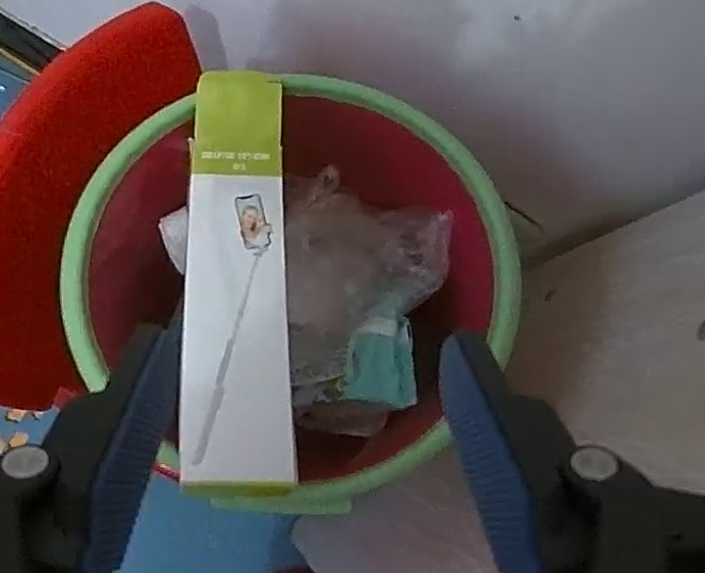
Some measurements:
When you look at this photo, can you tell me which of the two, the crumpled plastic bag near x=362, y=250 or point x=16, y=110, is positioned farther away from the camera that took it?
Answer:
In terms of distance to the camera, between the crumpled plastic bag near x=362, y=250 and point x=16, y=110 the larger belongs to the crumpled plastic bag near x=362, y=250.
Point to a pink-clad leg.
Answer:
I can't spot any pink-clad leg.
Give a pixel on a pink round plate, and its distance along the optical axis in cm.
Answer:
I can't tell, because I don't see any pink round plate.
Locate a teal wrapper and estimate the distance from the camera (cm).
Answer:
x=382, y=362, 38.0 cm
